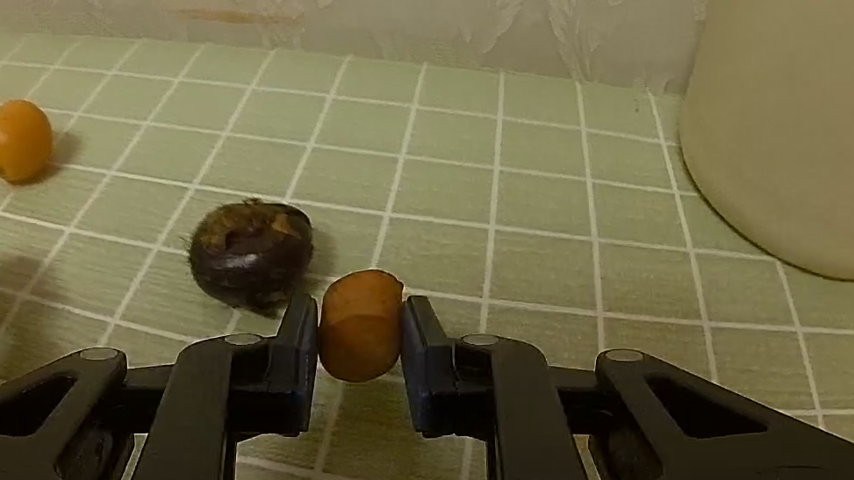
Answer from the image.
Vertical direction of the dark brown fruit at pixel (250, 250) from the small orange at pixel (16, 139) in the frame: down
compared to the dark brown fruit at pixel (250, 250), the small orange at pixel (16, 139) is more to the left in this shot.
